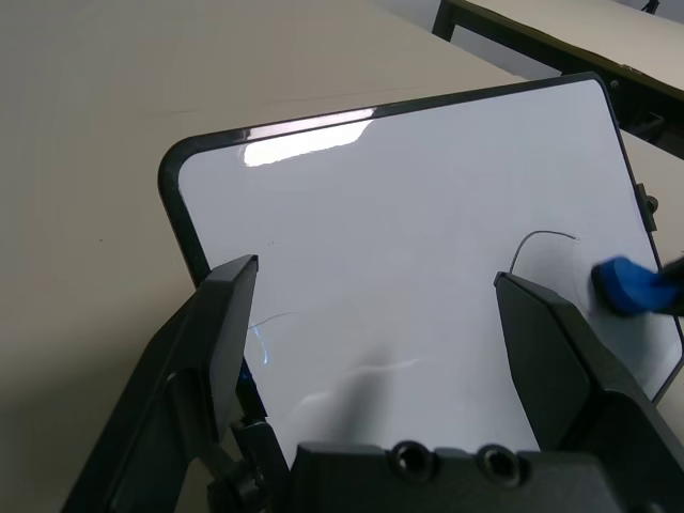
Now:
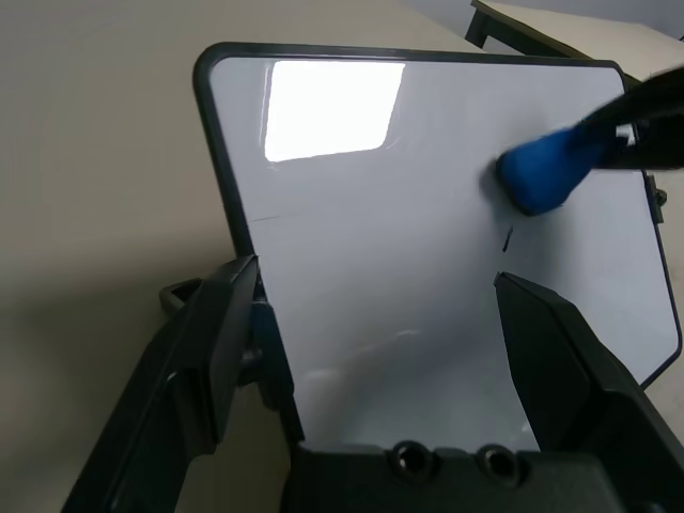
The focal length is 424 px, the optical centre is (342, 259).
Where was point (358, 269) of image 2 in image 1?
[356, 351]
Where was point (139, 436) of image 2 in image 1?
on the gripper
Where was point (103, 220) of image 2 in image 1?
[84, 288]
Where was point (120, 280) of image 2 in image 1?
[109, 354]
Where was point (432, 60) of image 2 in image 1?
[410, 110]
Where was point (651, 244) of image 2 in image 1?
[646, 251]
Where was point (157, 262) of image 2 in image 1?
[146, 328]
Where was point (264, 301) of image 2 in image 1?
[262, 414]
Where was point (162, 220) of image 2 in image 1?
[146, 280]
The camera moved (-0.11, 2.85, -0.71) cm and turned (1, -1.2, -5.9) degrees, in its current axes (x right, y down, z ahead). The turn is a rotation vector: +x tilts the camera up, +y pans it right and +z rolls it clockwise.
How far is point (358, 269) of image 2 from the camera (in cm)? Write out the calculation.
Match in image 1: (356, 351)
Lens distortion: small
Without the rotation = (356, 351) rotated by (-1, 1.2, 5.9) degrees = (355, 360)
Shift in y = 360 − 269 = 91 px
Pixels from centre = 360 − 259 = 101 px
Depth = (focal length × move down − pixels from centre × move ahead) ÷ shift = (424 × 2.85 − 101 × (-0.71)) ÷ 91 = (1208.4 − (-71.71)) ÷ 91 = 1280.11 ÷ 91 = 14.1 cm
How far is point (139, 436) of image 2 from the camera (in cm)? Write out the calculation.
Match in image 1: it moves with the camera, so can't triangulate
Estimated depth ≈ 6.6 cm
